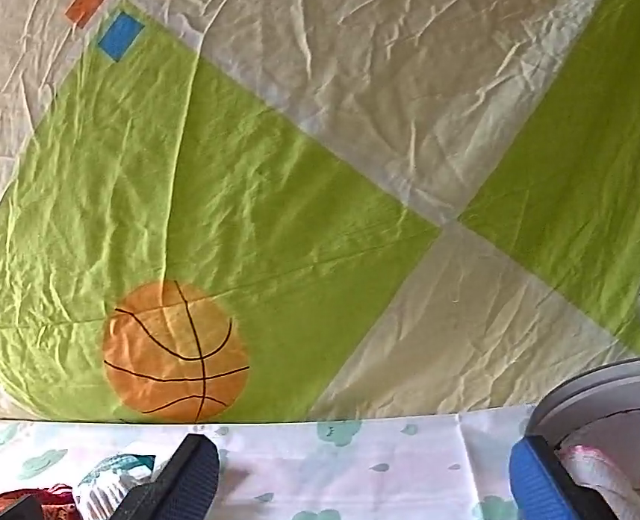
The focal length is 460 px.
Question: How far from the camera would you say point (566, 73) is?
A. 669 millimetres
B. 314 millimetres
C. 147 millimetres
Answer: B.

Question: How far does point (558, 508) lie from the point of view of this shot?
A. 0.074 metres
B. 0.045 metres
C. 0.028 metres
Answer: A.

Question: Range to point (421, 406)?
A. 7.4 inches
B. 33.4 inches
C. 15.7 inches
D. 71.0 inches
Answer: C.

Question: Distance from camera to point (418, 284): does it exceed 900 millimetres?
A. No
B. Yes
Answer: A.

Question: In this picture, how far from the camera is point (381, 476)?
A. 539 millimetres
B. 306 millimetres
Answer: B.

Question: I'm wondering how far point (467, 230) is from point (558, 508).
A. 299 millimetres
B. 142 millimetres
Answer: A.

